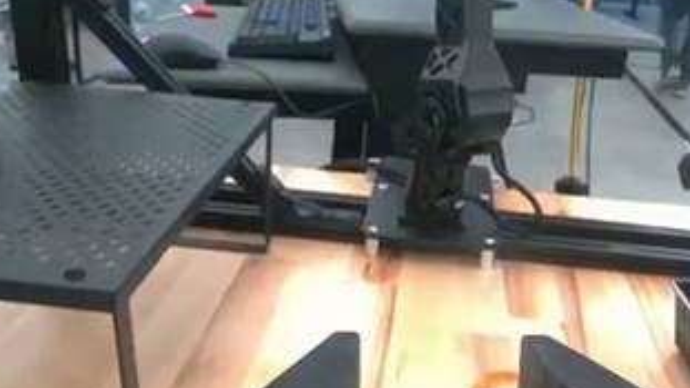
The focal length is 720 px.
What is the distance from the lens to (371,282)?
618 mm

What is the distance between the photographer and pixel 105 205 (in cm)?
41.0

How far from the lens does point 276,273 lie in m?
0.623

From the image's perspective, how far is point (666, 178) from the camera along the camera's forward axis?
10.947ft

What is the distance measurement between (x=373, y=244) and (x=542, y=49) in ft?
1.675

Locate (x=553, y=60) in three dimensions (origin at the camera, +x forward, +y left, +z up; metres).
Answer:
(1.030, -0.301, 0.190)

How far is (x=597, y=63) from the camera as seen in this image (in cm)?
103.0

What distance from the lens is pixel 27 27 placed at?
2.109 feet

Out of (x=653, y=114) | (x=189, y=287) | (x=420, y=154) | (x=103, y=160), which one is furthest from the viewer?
(x=653, y=114)

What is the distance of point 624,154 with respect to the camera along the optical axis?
11.863ft

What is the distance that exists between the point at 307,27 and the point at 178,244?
2.012 feet

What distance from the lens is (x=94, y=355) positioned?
503mm

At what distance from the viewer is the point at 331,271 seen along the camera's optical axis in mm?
632

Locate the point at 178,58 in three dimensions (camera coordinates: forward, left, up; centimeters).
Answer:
(99.7, 22.3, 18.1)

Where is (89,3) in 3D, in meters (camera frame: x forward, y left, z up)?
(0.637, 0.217, 0.162)

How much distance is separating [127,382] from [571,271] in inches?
17.17

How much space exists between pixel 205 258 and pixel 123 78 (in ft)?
0.620

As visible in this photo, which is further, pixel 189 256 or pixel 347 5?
pixel 347 5

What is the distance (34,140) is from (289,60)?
616mm

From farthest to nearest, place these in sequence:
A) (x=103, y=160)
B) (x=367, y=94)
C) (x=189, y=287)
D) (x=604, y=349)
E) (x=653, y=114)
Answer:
1. (x=653, y=114)
2. (x=367, y=94)
3. (x=189, y=287)
4. (x=604, y=349)
5. (x=103, y=160)

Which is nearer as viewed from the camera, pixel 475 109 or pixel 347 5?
pixel 475 109

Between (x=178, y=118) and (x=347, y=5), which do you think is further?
(x=347, y=5)

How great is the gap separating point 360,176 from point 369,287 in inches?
9.82
